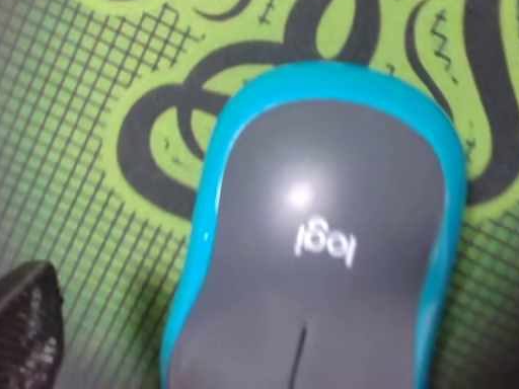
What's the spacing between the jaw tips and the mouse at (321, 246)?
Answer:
1.3 centimeters
